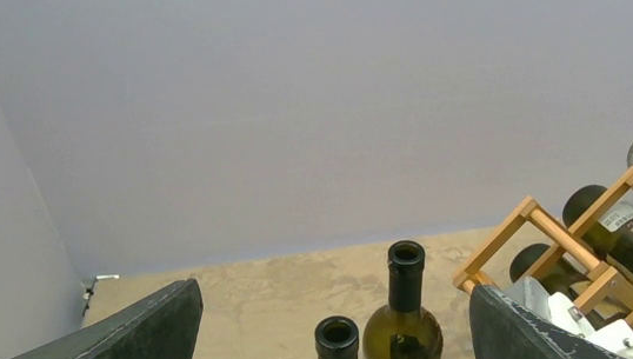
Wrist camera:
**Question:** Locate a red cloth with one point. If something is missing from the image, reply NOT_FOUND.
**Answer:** NOT_FOUND

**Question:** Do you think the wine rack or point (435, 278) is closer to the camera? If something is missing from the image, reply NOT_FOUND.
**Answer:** The wine rack.

